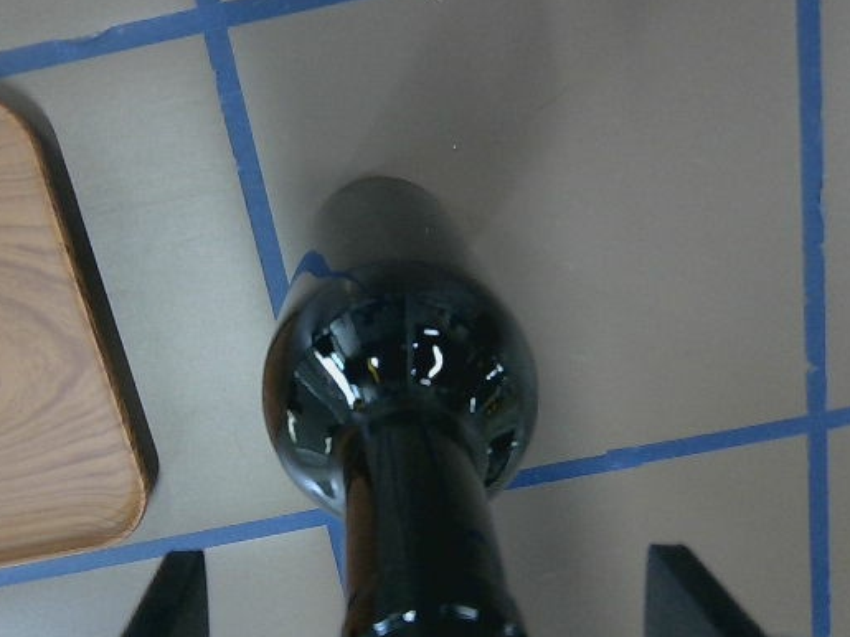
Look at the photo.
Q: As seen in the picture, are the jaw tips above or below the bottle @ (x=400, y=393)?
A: Below
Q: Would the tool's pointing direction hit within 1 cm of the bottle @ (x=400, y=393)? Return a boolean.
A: False
